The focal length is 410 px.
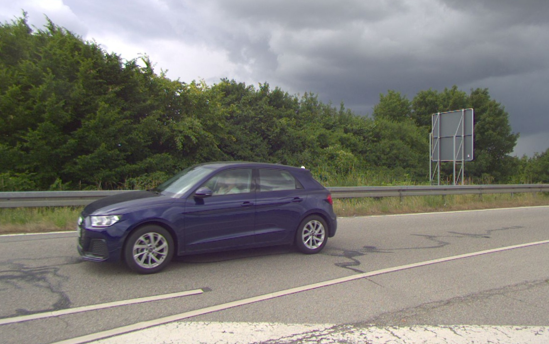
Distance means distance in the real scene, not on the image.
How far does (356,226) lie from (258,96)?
19.5m

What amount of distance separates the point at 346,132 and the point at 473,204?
11723mm

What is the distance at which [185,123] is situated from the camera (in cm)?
1713

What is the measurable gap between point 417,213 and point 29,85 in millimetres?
13578

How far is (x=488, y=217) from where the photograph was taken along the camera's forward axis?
10902 mm

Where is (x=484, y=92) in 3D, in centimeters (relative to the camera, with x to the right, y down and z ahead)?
(1698, -619, 3275)

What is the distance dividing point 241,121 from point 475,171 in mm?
21767

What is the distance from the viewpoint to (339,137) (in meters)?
24.9

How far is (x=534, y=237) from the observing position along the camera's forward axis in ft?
26.7

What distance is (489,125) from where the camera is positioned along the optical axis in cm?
3200

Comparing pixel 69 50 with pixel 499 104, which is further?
pixel 499 104

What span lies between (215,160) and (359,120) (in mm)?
11817

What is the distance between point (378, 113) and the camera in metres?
33.9

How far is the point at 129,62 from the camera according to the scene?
54.6 feet

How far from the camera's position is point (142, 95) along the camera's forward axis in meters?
19.1

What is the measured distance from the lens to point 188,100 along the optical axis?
19.1 metres

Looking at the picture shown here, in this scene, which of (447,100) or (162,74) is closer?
(162,74)

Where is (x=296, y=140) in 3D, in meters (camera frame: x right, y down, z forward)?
(1.24, -1.72, 23.26)

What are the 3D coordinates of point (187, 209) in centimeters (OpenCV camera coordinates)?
(-123, 51, 578)

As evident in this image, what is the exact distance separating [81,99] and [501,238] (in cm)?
1354

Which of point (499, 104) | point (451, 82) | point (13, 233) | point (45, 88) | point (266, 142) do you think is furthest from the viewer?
point (451, 82)

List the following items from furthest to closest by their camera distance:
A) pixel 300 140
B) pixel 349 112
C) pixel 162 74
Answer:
pixel 349 112 → pixel 300 140 → pixel 162 74

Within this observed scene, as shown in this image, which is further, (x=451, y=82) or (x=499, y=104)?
(x=451, y=82)
